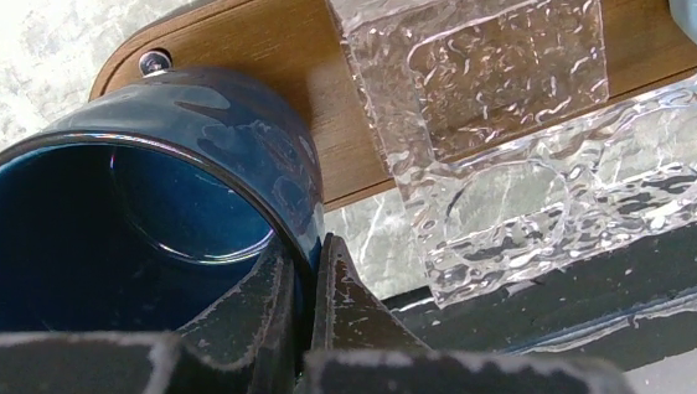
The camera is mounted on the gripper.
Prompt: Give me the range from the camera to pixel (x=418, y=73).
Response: 5.1 inches

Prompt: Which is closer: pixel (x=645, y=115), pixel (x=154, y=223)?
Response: Pixel (x=645, y=115)

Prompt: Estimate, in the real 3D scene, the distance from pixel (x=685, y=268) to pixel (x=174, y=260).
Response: 11.8 inches

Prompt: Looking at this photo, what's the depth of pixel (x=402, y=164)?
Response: 5.6 inches

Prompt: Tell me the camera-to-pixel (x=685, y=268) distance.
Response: 12.9 inches

